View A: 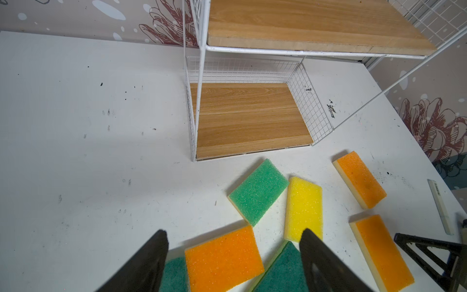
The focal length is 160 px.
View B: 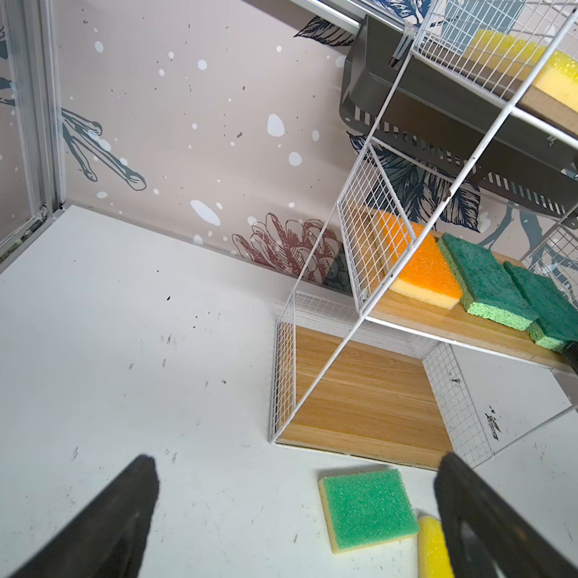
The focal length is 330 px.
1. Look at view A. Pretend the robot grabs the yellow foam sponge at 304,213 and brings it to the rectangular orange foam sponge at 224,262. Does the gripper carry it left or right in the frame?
Left.
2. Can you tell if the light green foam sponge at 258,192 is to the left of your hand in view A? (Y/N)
N.
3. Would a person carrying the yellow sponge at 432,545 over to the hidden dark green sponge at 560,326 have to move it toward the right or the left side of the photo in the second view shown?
Right.
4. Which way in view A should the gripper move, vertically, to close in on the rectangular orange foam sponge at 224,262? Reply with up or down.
Down.
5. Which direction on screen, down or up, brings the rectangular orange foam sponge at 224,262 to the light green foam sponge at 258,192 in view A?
Up.
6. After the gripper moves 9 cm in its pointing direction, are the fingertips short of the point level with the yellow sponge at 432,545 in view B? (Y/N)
Y.
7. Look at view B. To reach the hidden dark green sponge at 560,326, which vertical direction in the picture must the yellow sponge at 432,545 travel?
Up.
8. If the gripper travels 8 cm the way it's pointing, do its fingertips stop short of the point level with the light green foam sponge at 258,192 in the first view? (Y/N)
Y.
